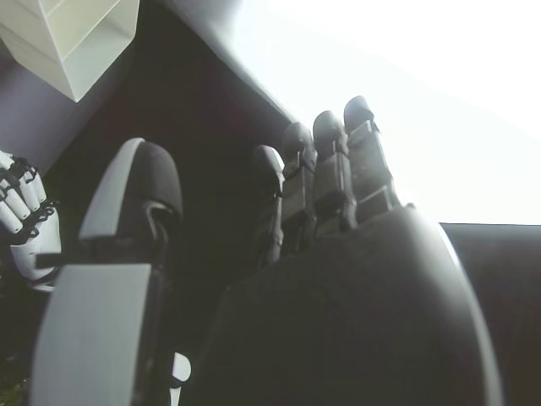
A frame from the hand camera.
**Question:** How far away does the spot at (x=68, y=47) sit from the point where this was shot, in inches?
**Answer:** About 9.9 in

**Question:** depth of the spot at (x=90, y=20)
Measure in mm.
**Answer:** About 261 mm

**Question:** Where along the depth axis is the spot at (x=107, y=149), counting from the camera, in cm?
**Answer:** About 78.5 cm

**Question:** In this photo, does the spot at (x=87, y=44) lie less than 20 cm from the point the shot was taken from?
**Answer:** No

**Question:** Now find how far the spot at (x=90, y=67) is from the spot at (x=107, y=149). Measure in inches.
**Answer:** About 20.2 in

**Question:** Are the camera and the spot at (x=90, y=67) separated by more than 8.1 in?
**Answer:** Yes

